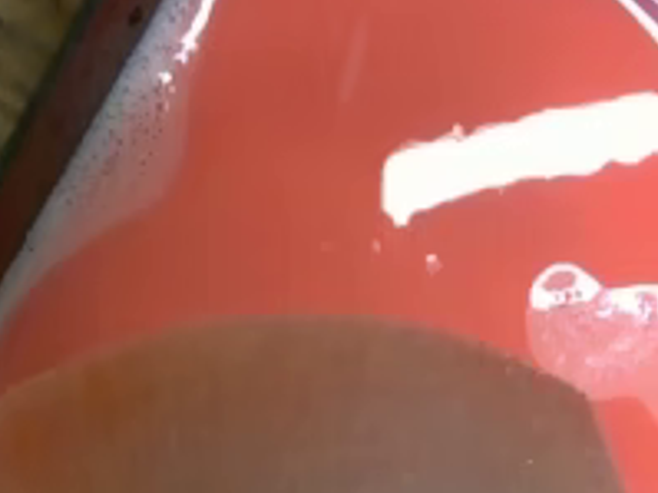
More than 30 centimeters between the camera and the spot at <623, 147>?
No.
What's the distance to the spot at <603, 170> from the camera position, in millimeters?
The depth is 204 millimeters.
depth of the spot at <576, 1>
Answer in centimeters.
Somewhere near 19.8 centimeters.
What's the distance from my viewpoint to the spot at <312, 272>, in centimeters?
Roughly 20.5 centimeters from the viewpoint.
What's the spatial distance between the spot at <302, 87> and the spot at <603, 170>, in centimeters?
The distance is about 5.8 centimeters.
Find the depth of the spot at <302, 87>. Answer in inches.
Approximately 7.8 inches.
